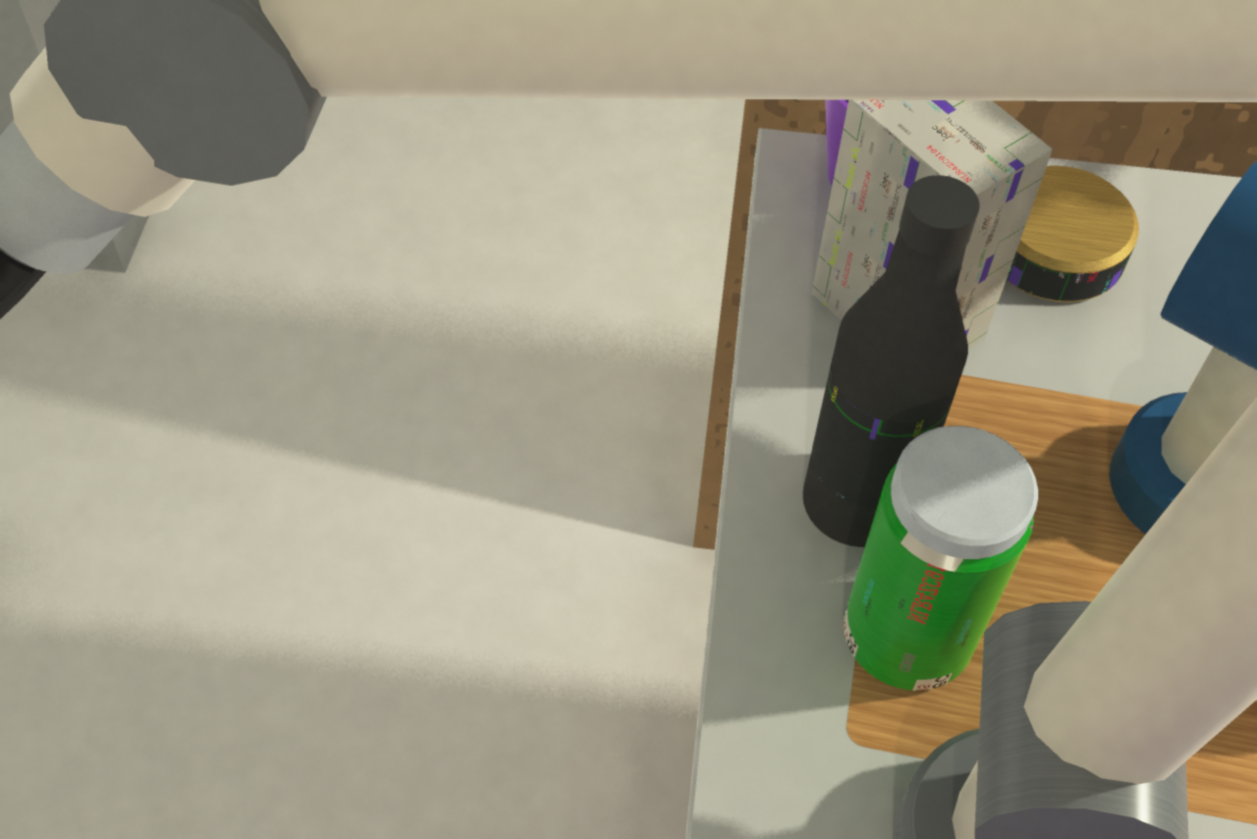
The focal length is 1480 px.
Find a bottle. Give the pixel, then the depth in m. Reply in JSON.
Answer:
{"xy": [893, 362], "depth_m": 0.657}

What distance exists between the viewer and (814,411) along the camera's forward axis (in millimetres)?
828

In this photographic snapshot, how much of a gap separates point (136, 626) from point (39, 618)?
11.4 cm

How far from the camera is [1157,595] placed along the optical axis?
17.87 inches

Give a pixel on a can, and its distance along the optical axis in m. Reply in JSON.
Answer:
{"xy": [1074, 238], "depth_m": 0.859}

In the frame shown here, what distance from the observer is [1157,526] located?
1.518ft

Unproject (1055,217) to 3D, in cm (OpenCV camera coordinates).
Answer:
(25.1, -11.9, 86.8)

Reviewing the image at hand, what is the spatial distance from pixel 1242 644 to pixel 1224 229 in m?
0.150

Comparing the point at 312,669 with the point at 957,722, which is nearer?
the point at 957,722

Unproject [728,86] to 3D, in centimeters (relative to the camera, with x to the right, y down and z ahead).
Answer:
(2.4, -8.1, 35.9)

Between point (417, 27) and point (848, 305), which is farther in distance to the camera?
point (848, 305)

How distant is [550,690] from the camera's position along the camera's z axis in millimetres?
1685

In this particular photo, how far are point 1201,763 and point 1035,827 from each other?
212mm

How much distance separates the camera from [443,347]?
77.24 inches

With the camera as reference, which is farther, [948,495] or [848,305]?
[848,305]

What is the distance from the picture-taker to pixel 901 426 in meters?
0.686

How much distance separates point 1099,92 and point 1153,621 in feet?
0.664

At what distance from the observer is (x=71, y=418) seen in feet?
6.180

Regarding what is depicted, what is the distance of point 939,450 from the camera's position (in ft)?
2.096
